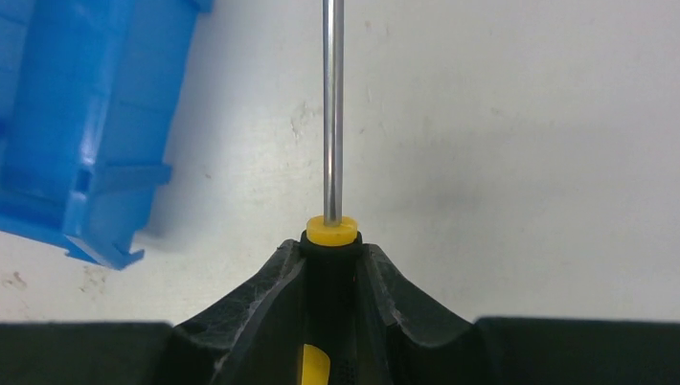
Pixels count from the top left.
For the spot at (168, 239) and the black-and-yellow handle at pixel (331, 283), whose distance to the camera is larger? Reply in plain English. The spot at (168, 239) is more distant.
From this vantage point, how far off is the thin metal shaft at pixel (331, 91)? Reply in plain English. It's roughly 5.1 inches from the lens.
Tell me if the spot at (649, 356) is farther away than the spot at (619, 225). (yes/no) No.
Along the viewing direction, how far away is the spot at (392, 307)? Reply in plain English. It's 3.3 inches away.
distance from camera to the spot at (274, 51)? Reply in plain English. About 12.8 inches from the camera.
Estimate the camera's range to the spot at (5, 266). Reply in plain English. Looks like 13.5 inches.
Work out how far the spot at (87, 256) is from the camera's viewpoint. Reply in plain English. Somewhere near 11.1 inches.
